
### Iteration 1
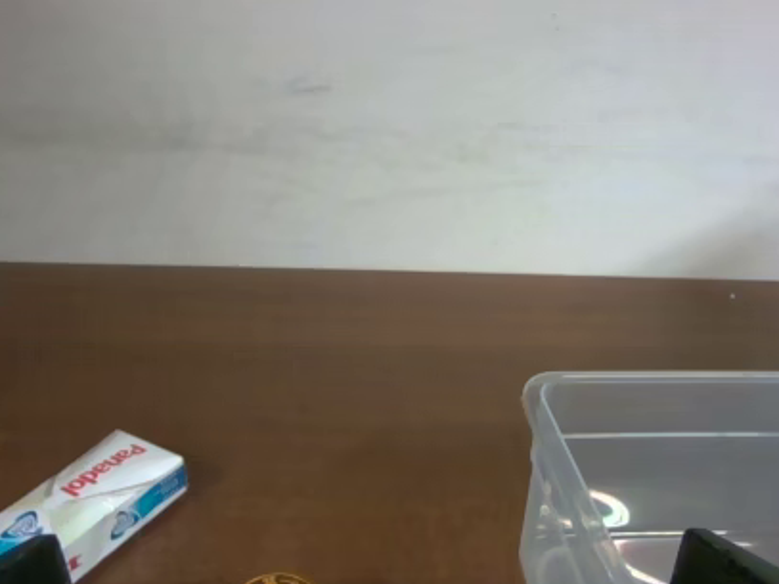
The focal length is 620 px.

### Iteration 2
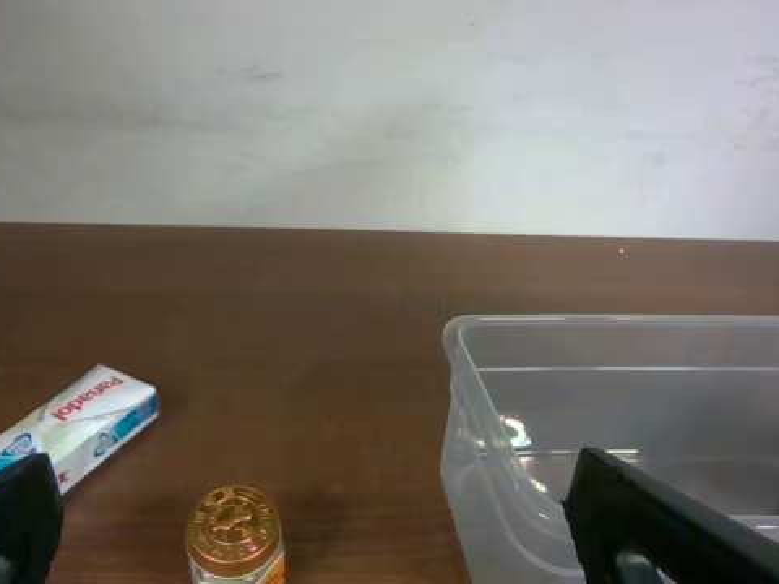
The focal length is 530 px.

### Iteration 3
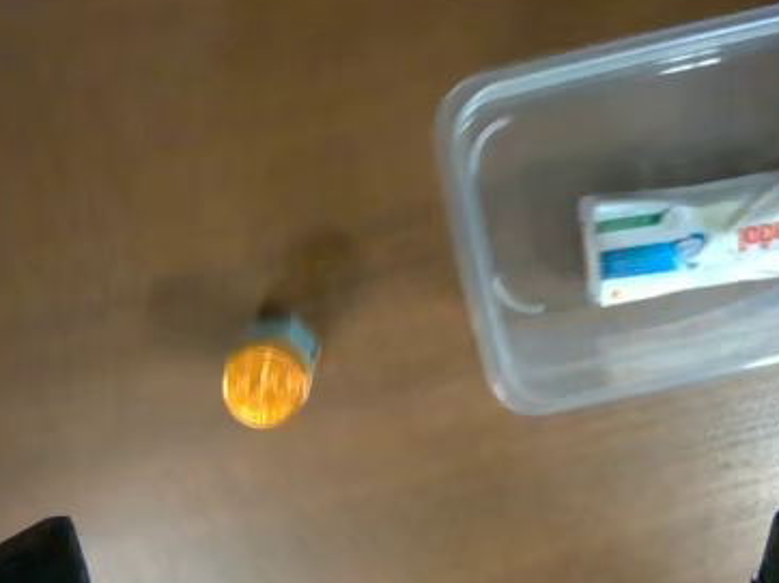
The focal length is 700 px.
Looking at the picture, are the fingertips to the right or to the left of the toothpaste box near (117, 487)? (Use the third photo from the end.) right
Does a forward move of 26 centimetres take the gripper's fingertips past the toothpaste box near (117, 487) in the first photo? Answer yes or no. yes
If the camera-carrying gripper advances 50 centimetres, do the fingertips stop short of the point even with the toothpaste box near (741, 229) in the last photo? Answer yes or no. no
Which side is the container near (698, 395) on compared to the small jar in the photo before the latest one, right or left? right
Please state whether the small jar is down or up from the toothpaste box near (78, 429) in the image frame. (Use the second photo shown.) down
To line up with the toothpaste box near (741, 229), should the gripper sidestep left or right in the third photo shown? right
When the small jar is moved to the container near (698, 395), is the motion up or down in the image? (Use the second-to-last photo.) up
